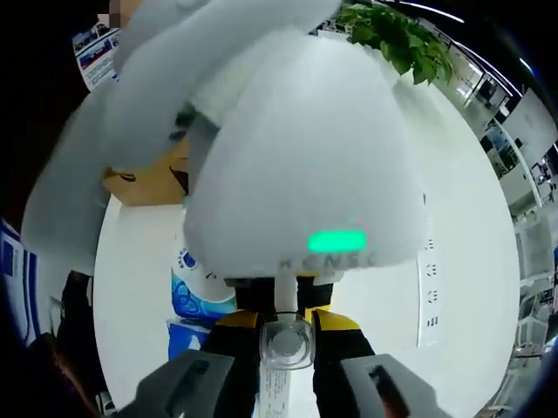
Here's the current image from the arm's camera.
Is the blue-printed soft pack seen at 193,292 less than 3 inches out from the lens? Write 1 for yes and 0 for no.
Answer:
0
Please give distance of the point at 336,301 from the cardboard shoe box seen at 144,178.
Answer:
about 11.2 inches
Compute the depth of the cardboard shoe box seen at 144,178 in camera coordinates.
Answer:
about 6.8 inches
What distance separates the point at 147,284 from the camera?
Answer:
about 7.8 inches
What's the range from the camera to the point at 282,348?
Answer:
about 3.1 inches
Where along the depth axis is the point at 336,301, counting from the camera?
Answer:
about 8.1 inches
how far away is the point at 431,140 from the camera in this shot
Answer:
about 12.7 inches
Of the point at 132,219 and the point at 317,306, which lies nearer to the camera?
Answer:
the point at 317,306
